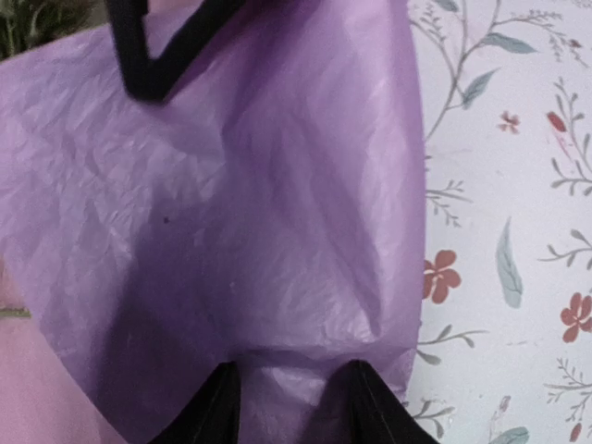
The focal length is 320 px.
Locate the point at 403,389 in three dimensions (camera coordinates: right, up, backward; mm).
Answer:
(37, -58, -91)

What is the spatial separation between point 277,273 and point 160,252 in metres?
0.04

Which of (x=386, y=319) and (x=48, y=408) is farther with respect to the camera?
(x=48, y=408)

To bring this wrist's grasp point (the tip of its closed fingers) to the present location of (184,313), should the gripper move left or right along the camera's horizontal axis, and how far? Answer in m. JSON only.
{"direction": "left", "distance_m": 0.036}

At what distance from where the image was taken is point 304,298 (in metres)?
0.09

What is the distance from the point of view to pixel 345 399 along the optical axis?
0.09 metres

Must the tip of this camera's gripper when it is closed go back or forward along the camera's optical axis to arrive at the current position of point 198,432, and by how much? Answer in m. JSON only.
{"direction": "back", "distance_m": 0.037}

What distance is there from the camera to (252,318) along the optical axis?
9.4cm

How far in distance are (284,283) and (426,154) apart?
6.8 cm

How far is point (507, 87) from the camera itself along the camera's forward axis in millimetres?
105

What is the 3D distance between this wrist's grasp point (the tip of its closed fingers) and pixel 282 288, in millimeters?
31

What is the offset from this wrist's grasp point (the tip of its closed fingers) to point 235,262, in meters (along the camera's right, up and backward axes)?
(-0.019, 0.038, -0.006)

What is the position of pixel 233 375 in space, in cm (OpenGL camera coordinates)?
(-1.8, -4.8, -8.7)

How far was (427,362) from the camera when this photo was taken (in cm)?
9.2

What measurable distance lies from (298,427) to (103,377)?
0.07m

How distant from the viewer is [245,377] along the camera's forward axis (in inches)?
3.59

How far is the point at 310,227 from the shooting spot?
98 millimetres

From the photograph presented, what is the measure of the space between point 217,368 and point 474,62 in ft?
0.50

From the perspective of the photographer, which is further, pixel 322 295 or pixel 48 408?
pixel 48 408

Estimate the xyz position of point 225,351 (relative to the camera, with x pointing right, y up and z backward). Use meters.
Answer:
(-0.022, -0.043, -0.094)

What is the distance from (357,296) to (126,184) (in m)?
0.09

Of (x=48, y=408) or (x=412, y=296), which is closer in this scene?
(x=412, y=296)

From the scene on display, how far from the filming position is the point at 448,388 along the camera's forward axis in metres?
0.09

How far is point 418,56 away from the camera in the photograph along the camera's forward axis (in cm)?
11.6

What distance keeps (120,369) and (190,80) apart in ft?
0.37
